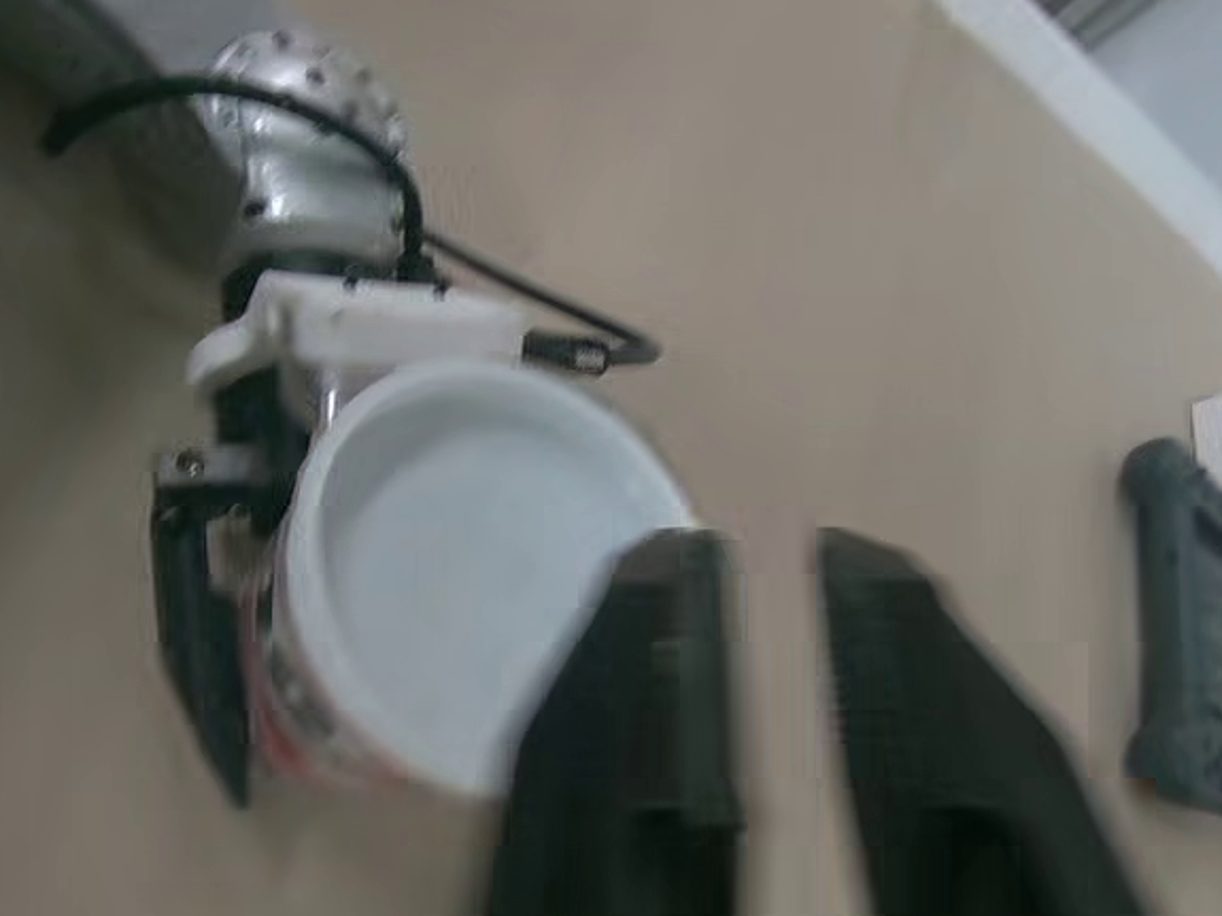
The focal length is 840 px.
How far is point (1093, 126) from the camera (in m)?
0.640
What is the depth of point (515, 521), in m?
0.138
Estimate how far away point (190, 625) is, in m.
0.202
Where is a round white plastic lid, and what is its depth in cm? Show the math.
Position in the image: (470, 502)
Endpoints: (341, 712), (572, 387)
Apparent size = sqrt((572 - 341)^2 + (712 - 387)^2) = 399 px
Physical size: about 6.2 cm
Depth = focal length * physical size / apparent size = 840 * 6.2 / 399 = 13.1 cm
